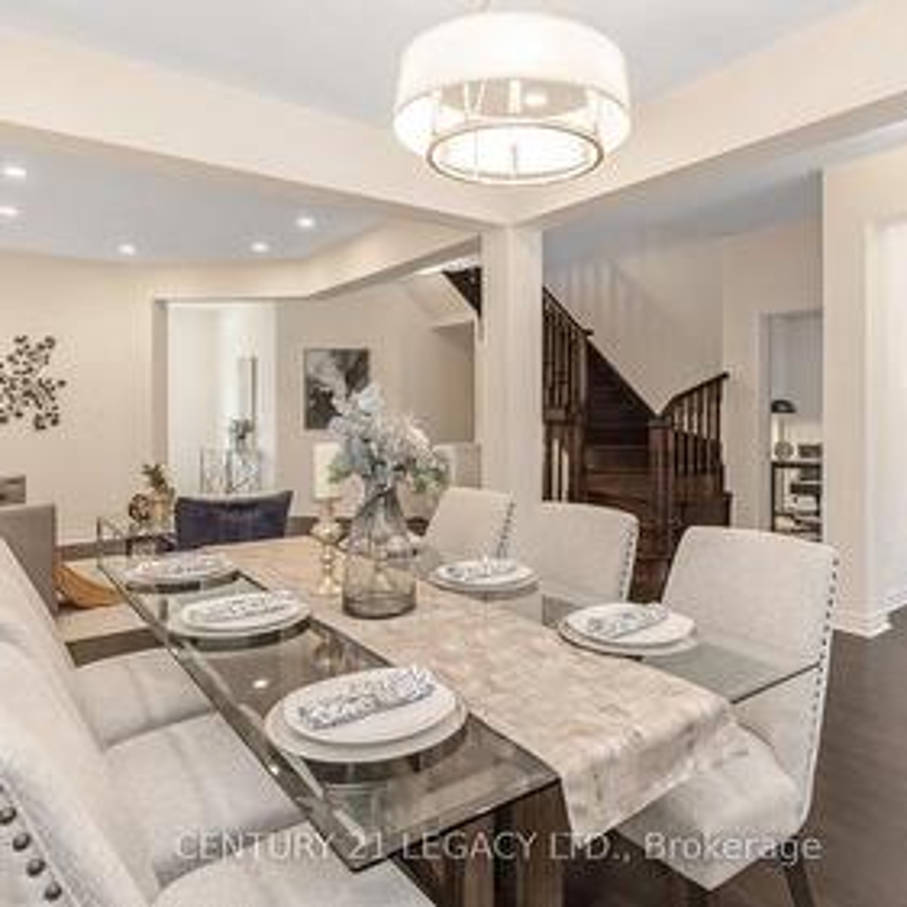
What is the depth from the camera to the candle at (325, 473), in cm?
214.5
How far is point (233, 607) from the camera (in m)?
1.959
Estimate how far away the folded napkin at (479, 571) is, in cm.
235.7
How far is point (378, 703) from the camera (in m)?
1.274
